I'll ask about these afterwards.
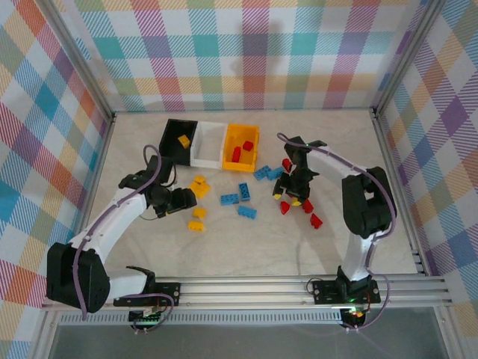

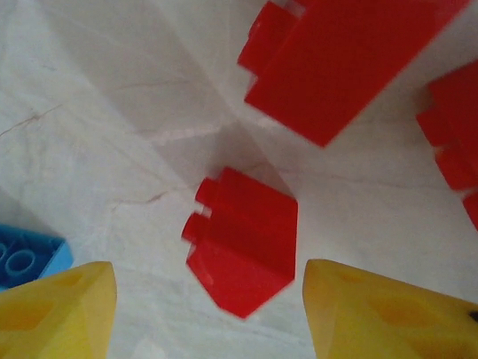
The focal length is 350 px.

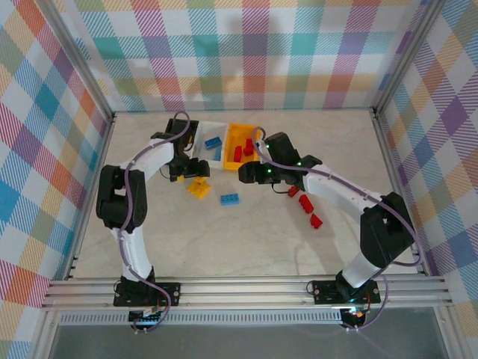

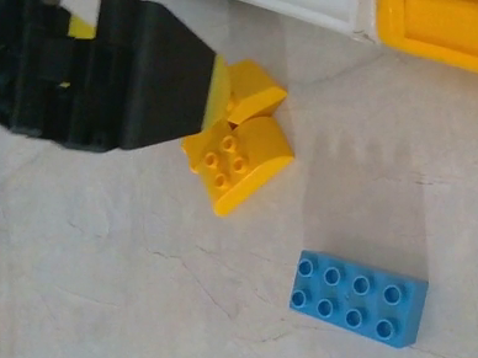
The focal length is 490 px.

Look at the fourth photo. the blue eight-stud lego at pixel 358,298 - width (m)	0.031
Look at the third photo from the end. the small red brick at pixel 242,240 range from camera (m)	0.101
